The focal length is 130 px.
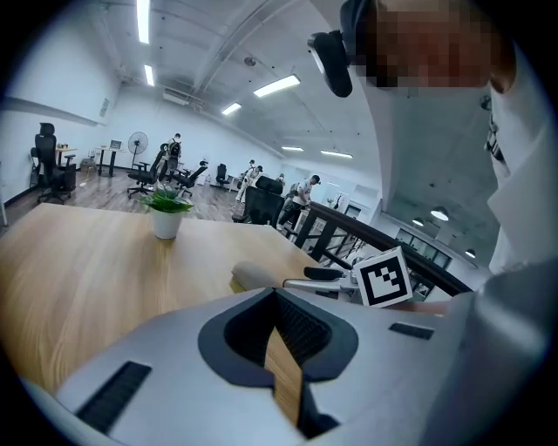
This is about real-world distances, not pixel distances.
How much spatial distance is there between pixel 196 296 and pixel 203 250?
0.18m

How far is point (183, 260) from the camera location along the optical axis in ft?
1.02

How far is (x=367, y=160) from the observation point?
4.27 m

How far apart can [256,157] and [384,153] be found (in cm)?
571.0

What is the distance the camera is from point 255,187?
1.57m

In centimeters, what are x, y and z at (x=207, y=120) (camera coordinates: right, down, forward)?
(-266.9, -396.0, 400.4)

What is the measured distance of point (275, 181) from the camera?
1616 millimetres

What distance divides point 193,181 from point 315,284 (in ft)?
11.99

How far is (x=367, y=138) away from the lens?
3228mm

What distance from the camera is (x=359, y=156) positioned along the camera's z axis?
4.37 metres

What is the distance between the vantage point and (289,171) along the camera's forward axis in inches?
229.79

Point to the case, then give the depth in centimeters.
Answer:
(258,277), 30.5 centimeters

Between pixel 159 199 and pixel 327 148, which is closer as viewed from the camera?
pixel 159 199

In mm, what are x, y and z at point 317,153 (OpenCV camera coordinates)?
(1827, -3049, 5309)

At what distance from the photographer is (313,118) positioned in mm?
3517

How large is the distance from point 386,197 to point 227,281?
16.192 ft

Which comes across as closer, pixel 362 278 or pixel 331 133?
pixel 362 278

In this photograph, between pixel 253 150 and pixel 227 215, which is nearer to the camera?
pixel 227 215
